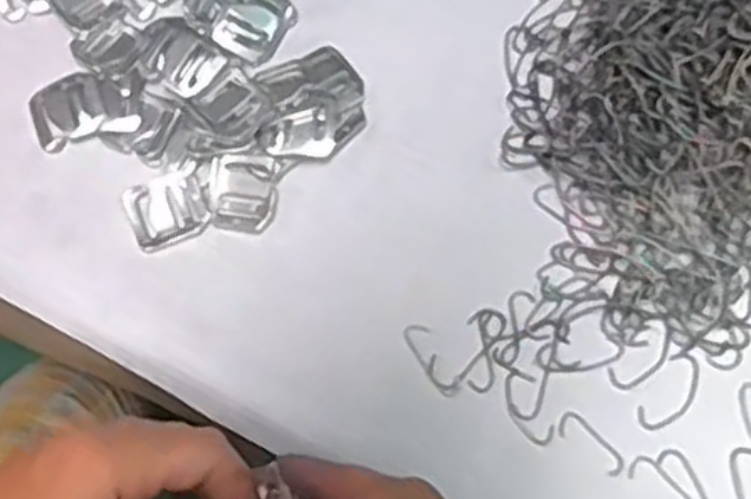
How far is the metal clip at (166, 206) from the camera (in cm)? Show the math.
Opposite edges: (130, 224), (206, 197)
Real size ≈ 3.7 cm
Size in pixels = √((206 - 130)² + (224 - 197)²) = 81 px
Focal length ≈ 960 px
Depth = focal length · real size / size in pixels = 960 · 3.7 / 81 = 43.9 cm
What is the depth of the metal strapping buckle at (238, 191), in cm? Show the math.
Opposite edges: (244, 157), (244, 233)
Real size ≈ 3.4 cm
Size in pixels = 233 - 157 = 76 px
Depth = focal length · real size / size in pixels = 960 · 3.4 / 76 = 42.9 cm
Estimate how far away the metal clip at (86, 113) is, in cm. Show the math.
Opposite edges: (32, 124), (139, 101)
Real size ≈ 5.1 cm
Size in pixels = √((139 - 32)² + (124 - 101)²) = 109 px
Depth = focal length · real size / size in pixels = 960 · 5.1 / 109 = 44.9 cm
